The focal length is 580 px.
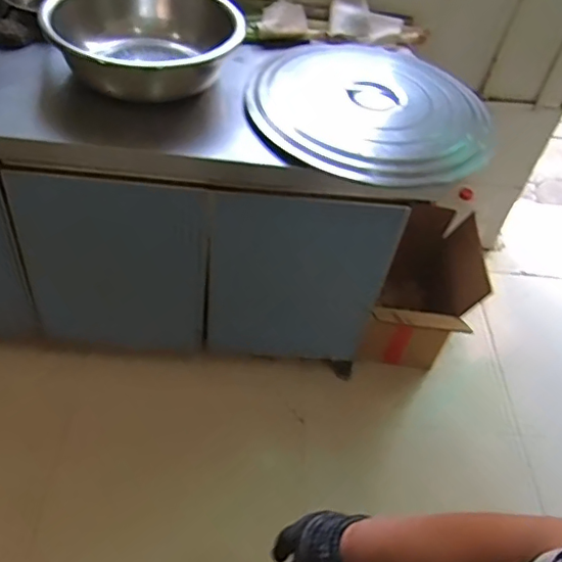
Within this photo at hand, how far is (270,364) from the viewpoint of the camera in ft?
5.45

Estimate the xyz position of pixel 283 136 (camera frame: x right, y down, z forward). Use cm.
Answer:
(0.5, -27.9, 109.1)

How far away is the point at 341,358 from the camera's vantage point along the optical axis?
166.8 centimetres

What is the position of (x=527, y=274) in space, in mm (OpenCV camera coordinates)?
(974, -30, 2292)

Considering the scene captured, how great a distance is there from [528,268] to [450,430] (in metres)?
0.95

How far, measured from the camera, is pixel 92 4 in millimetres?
1123

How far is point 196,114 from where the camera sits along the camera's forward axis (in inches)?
45.71

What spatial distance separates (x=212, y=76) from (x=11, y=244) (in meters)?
0.56

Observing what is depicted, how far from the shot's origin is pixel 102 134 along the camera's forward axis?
1.12 metres

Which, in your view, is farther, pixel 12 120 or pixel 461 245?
pixel 461 245

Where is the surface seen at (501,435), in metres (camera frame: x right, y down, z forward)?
(0.625, 0.434, 1.690)

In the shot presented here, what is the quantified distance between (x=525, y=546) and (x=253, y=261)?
96.7 centimetres

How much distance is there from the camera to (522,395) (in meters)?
1.91

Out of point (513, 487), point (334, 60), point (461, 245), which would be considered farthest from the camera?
point (461, 245)

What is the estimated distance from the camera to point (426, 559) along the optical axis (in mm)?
506

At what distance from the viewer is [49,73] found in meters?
1.14

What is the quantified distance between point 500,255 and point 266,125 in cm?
157.7

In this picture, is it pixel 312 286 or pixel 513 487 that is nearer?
pixel 312 286

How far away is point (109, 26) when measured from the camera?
45.93 inches

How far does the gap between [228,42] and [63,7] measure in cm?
32.2

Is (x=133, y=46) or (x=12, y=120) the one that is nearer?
(x=12, y=120)

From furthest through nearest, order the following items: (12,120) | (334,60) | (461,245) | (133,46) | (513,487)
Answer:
(461,245)
(513,487)
(334,60)
(133,46)
(12,120)

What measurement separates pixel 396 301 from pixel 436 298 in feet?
0.81
